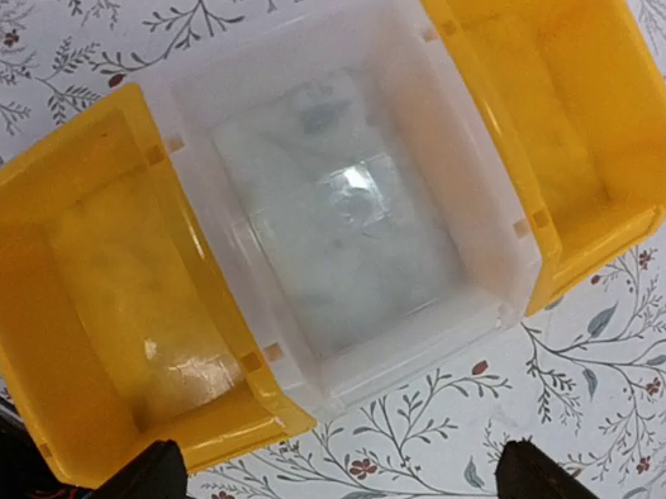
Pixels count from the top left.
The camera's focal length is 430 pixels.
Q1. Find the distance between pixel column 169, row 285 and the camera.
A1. 9.1 inches.

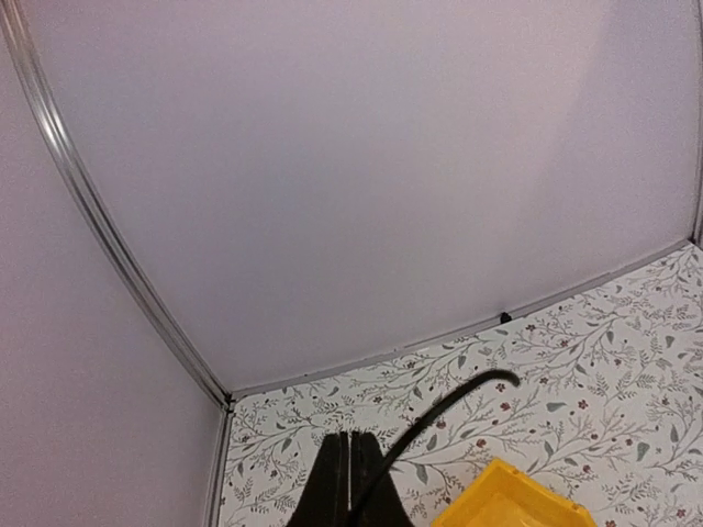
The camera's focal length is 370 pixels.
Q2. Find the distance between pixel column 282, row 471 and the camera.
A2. 21.7 inches.

